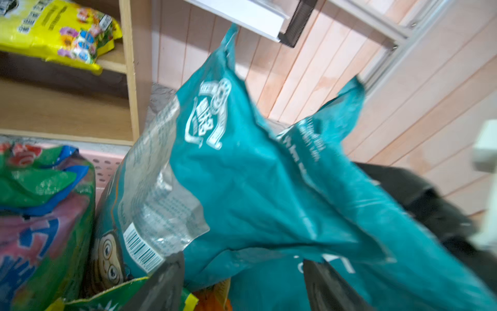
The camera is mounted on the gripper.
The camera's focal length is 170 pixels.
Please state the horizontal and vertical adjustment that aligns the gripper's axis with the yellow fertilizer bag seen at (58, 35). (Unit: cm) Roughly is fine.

It's 22 centimeters to the left and 12 centimeters up.

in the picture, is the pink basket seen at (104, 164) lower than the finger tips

No.

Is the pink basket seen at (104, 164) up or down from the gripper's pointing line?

In the tool frame, the vertical direction toward the pink basket seen at (104, 164) is down.

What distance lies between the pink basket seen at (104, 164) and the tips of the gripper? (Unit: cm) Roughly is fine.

roughly 29 centimeters

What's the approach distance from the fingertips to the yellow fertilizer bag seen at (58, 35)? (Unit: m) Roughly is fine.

It's 0.19 meters.

